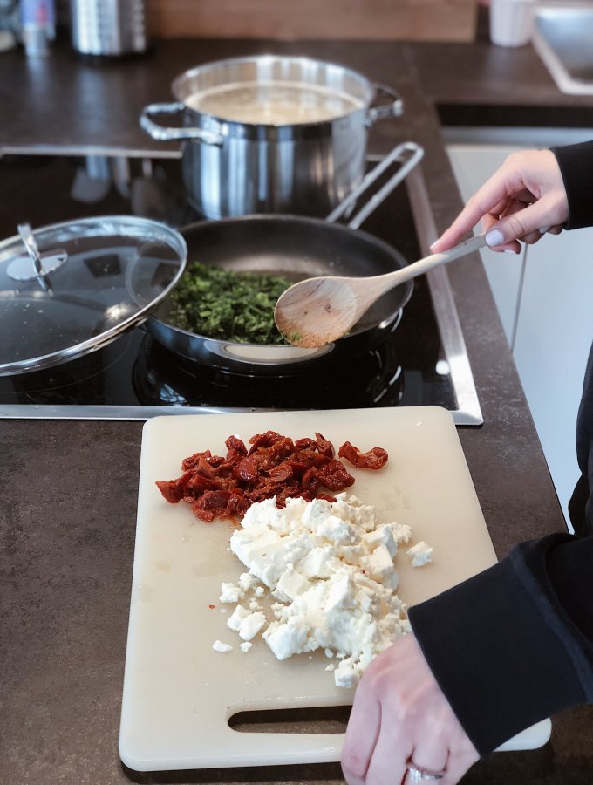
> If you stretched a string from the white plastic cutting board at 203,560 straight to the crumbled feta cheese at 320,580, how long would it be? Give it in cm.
The distance of the white plastic cutting board at 203,560 from the crumbled feta cheese at 320,580 is about 9.5 cm.
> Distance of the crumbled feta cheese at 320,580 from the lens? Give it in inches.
The distance between the lens and the crumbled feta cheese at 320,580 is 35.1 in.
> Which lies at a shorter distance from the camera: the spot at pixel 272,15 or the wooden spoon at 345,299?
Weighing the spot at pixel 272,15 against the wooden spoon at 345,299 for camera distance, the nearer is the wooden spoon at 345,299.
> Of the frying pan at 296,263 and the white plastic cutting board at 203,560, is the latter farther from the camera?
no
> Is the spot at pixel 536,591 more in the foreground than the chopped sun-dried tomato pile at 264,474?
yes
